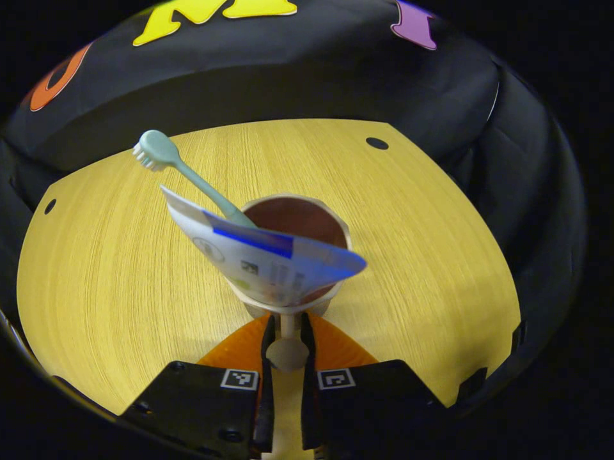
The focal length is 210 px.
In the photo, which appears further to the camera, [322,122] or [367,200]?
[322,122]

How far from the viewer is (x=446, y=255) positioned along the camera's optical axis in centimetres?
25.9

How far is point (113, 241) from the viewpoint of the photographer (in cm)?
19.7

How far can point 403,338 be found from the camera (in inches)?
7.08

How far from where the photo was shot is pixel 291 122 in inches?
14.06

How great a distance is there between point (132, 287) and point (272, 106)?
0.390 meters

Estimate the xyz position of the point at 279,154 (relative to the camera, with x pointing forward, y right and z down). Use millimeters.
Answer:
(316, -43, -142)

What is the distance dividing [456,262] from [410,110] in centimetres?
37.6

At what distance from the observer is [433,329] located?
0.189 metres

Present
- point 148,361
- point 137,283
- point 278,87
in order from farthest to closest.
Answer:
point 278,87
point 137,283
point 148,361

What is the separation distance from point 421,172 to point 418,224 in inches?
6.74

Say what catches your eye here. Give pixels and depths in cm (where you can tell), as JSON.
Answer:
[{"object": "toothpaste", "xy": [267, 259]}, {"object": "cup", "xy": [292, 220]}, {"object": "pale wooden tabletop", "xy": [126, 280], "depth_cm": 17.2}]

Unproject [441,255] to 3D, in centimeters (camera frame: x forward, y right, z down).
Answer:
(25.4, 20.0, 4.1)

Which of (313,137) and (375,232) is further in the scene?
(313,137)

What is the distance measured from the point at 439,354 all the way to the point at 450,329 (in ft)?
0.131

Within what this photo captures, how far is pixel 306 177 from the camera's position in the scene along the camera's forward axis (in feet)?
0.970

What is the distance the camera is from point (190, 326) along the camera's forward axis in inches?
6.48

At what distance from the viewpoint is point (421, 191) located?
0.325 metres
